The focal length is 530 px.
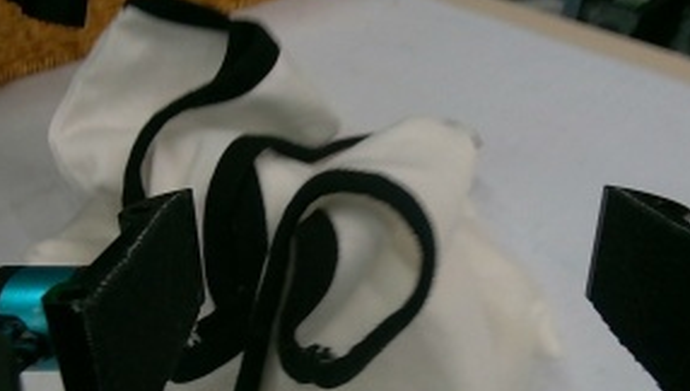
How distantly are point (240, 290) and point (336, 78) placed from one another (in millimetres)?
231

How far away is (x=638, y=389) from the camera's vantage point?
0.17 meters

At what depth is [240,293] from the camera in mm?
144

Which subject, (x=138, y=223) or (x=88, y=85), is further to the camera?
(x=88, y=85)

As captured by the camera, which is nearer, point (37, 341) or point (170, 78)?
point (37, 341)

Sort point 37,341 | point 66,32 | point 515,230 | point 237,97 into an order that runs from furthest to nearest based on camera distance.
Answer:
point 66,32 → point 515,230 → point 237,97 → point 37,341

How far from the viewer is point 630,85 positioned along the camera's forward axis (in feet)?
1.11

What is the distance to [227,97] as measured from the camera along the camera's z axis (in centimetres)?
16.5

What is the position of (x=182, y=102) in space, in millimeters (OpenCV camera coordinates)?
(-50, -29, 164)

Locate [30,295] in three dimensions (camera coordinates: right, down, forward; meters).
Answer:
(-0.044, 0.014, 0.072)

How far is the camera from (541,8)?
186.8 cm

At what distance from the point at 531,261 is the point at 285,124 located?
118 millimetres

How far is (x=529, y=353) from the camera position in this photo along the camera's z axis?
181 mm

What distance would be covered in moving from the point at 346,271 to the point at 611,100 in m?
0.26

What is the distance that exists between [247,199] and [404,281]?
4.8 centimetres

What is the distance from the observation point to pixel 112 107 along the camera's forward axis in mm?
175

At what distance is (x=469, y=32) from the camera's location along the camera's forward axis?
1.334 feet

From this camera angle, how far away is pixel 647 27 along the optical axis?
1.37 metres

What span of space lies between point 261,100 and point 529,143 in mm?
173

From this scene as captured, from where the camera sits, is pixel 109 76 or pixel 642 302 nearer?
pixel 642 302

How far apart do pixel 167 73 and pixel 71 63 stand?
0.785 ft

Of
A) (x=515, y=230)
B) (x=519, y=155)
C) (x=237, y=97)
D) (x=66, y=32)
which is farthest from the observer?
(x=66, y=32)

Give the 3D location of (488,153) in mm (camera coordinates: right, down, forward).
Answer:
(76, -22, 281)
